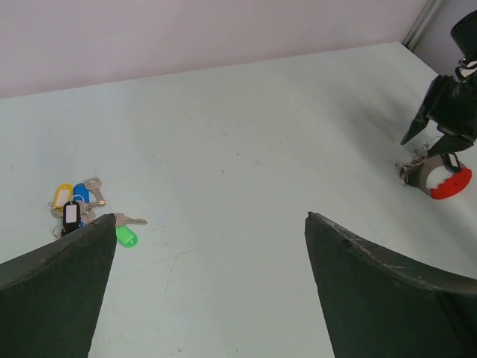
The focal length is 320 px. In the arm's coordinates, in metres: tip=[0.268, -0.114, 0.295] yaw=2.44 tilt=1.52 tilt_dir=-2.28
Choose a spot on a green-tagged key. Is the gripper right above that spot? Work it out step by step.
Green-tagged key: pixel (127, 237)
Going straight down, the gripper lands at: (192, 344)
Error right in the picture ≈ -0.093 m
Error up in the picture ≈ 0.133 m
Picture right, in the arm's axes = (cos(yaw), sin(yaw)) = (cos(2.44), sin(2.44)) = (-0.764, 0.645)
Picture up, in the arm's axes = (-sin(yaw), cos(yaw)) = (-0.645, -0.764)
Move = error right × picture right + error up × picture up = -0.093 × (-0.764, 0.645) + 0.133 × (-0.645, -0.764) = (-0.015, -0.162) m
Goal = tip + move = (0.268, -0.114) + (-0.015, -0.162) = (0.253, -0.276) m
Length of the move = √((-0.015)² + (-0.162)²) = 0.163 m
Lined up (within 0.02 m)? 0.163 ≥ 0.02, so no
